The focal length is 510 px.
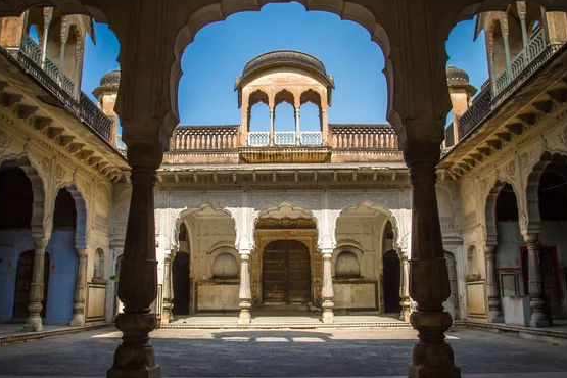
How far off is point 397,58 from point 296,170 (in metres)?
9.15

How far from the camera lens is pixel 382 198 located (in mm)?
14646

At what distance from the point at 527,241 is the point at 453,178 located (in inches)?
153

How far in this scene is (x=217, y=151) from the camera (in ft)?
50.4

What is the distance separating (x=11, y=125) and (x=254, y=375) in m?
7.24

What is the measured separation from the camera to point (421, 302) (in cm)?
451

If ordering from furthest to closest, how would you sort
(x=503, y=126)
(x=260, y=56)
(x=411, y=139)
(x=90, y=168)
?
(x=260, y=56), (x=90, y=168), (x=503, y=126), (x=411, y=139)

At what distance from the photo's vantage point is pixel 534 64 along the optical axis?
415 inches

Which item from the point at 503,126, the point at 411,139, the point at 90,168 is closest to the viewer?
the point at 411,139

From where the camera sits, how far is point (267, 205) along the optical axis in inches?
575

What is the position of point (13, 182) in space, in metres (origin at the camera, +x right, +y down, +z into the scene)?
(-7.25, -0.18, 13.68)

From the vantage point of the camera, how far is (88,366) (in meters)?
6.26

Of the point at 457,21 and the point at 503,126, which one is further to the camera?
the point at 503,126

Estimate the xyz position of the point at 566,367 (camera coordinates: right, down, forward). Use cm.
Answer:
(345, 217, 622)

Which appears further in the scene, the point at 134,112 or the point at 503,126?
the point at 503,126

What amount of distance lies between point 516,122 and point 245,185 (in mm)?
7345

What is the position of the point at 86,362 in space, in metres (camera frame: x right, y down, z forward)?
(-2.58, 2.27, 6.65)

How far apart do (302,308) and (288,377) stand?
13.5 meters

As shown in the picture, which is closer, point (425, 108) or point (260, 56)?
point (425, 108)

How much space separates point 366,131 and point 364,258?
16.7 ft

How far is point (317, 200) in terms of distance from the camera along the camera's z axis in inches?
576

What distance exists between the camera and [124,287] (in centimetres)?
449

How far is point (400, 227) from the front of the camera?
1455 centimetres
